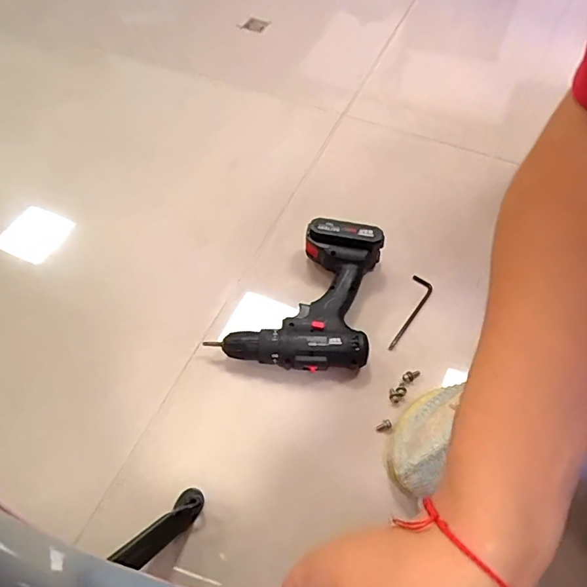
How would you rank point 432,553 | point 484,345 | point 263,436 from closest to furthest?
point 432,553
point 484,345
point 263,436

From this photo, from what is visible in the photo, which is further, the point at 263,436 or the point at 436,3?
the point at 436,3

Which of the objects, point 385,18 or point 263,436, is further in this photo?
point 385,18

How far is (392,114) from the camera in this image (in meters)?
1.790

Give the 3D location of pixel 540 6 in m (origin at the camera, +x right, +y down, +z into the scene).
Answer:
(0.935, -1.084, 1.766)

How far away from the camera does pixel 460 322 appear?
2.026 ft

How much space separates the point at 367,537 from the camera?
21.4cm

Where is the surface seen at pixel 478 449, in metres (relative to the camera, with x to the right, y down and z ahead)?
(0.080, 0.067, 0.203)

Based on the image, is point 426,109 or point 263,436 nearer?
point 263,436

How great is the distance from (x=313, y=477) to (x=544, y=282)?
403 mm

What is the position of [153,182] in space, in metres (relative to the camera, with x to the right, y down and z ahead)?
(-0.438, -0.348, 1.462)

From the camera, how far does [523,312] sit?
8.85 inches

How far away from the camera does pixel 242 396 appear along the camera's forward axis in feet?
1.913

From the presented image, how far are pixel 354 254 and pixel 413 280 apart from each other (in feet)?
0.341

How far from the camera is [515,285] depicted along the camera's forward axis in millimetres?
231

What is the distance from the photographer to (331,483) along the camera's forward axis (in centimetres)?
54.2

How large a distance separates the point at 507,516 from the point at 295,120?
5.047 ft

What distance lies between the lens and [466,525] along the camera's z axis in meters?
0.188

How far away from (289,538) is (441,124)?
5.845 ft

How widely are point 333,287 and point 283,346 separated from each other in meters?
0.113

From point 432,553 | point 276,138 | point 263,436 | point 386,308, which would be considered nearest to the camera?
point 432,553

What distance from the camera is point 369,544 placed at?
0.206m

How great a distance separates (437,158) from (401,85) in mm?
1091
